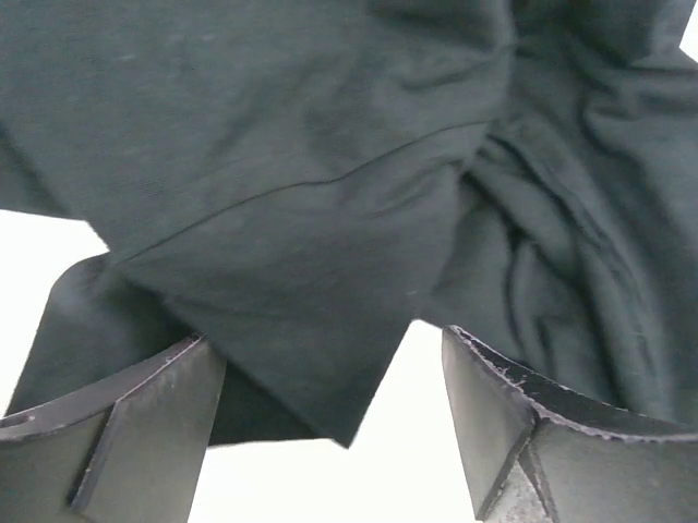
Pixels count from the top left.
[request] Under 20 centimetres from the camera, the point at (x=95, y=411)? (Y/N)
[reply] Y
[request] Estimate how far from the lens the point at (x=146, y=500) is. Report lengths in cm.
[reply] 8.9 centimetres
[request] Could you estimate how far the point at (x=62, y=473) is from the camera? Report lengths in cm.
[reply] 6.3 centimetres
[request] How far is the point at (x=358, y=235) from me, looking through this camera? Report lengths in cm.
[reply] 13.6 centimetres
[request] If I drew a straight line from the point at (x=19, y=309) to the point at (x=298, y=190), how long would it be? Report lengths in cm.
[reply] 9.6 centimetres
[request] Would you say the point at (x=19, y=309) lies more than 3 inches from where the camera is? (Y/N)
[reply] Y
